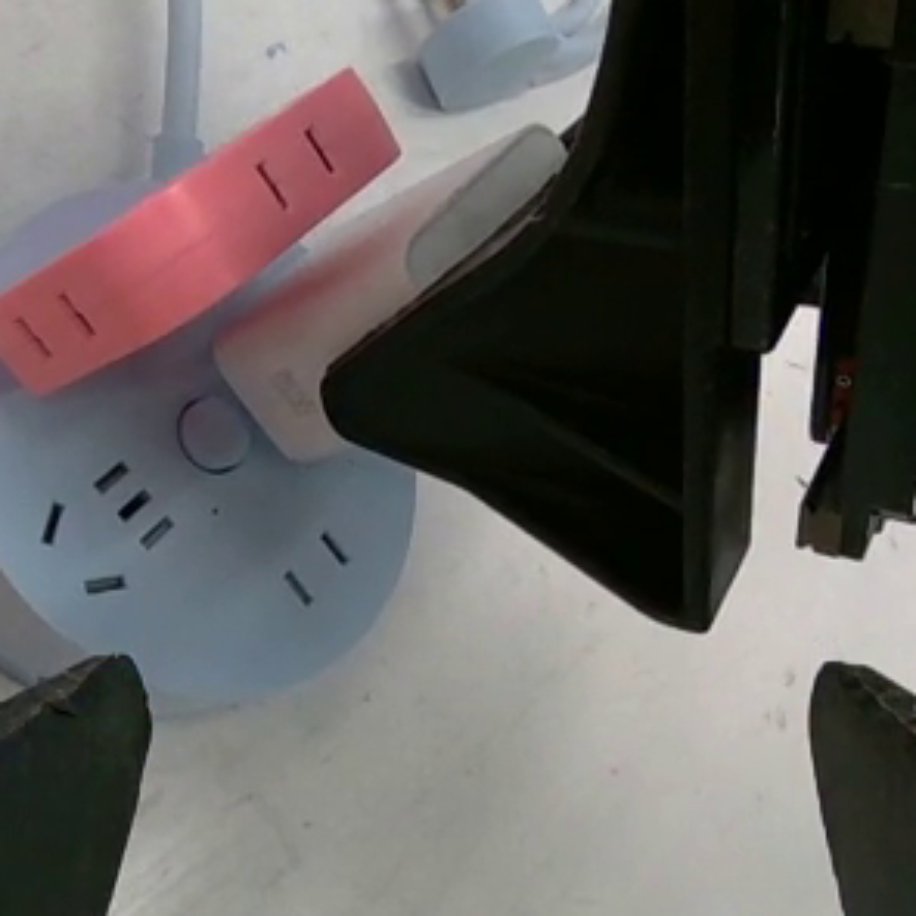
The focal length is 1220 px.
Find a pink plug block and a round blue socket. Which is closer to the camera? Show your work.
Pink plug block: at (206, 231), depth ≈ 17.1 cm
Round blue socket: at (100, 516), depth ≈ 21.2 cm
Comparison: 17.1 < 21.2
Answer: pink plug block
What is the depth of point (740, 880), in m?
0.369
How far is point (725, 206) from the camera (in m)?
0.127
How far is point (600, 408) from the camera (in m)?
0.172
